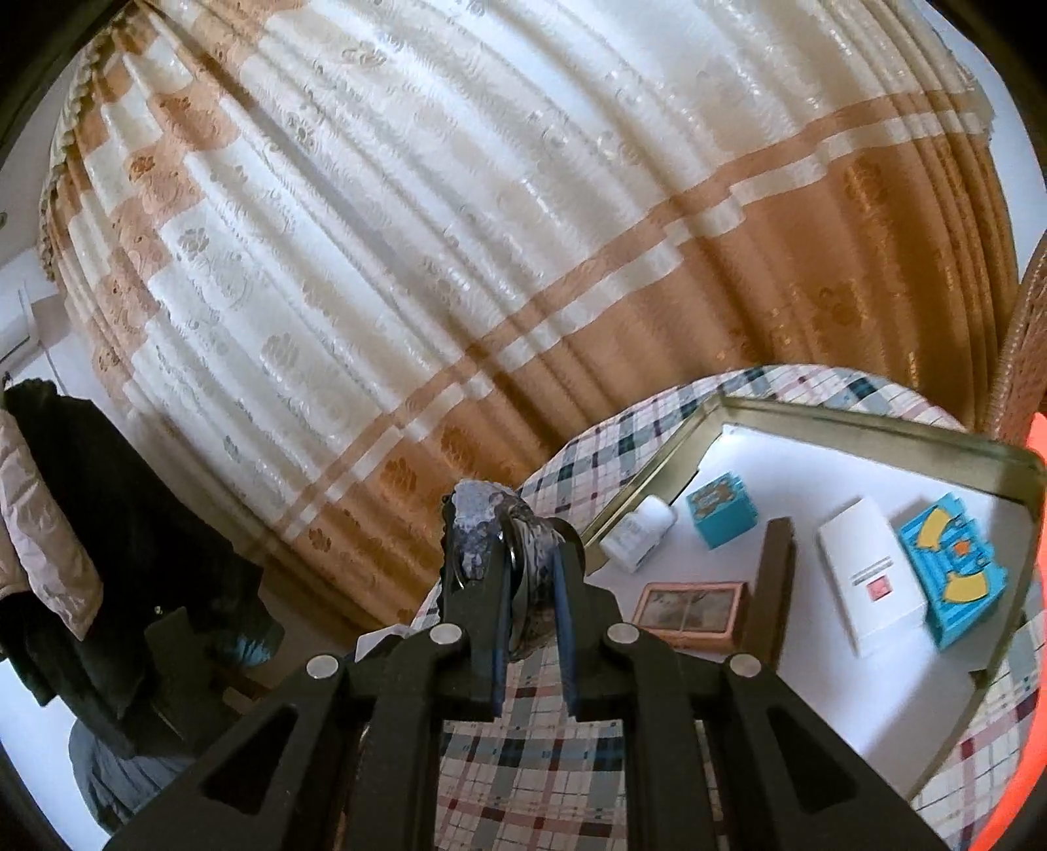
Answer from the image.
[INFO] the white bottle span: 6.0 cm
